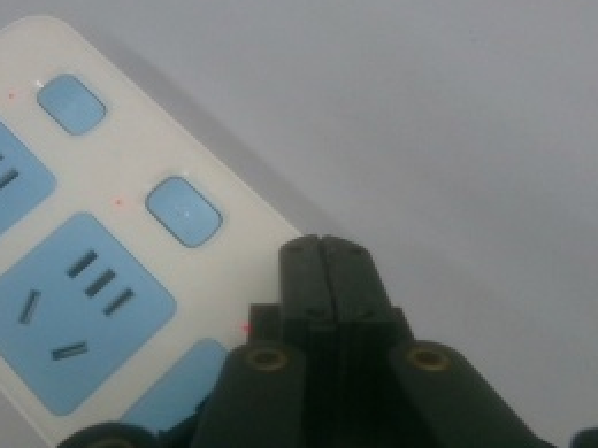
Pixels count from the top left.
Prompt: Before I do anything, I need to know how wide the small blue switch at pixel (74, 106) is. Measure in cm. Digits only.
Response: 1.1

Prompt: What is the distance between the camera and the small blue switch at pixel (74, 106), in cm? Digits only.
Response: 12.7

